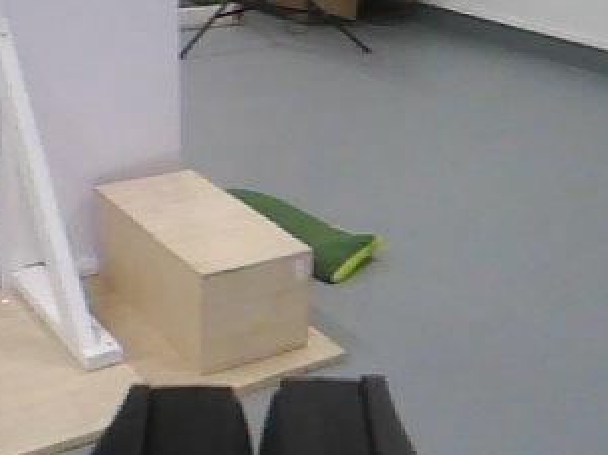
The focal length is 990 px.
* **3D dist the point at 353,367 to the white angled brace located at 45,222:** 2.0 ft
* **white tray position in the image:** white tray not found
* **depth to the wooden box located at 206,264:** 5.6 ft
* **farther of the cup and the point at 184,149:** cup not visible
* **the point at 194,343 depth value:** 5.7 ft
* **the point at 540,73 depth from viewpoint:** 12.6 ft
